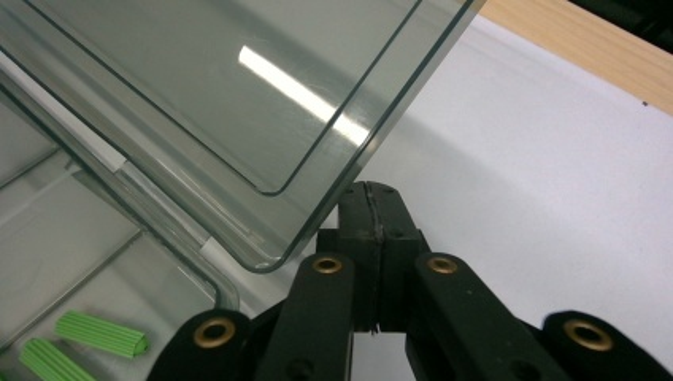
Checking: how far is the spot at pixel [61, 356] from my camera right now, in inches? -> 3.7 inches
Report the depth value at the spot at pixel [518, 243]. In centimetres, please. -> 12.7 centimetres
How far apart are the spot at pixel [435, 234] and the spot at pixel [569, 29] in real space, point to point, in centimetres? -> 19.5 centimetres
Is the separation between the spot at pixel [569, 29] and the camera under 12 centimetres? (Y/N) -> N
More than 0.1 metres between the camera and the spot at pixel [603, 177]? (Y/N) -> Y
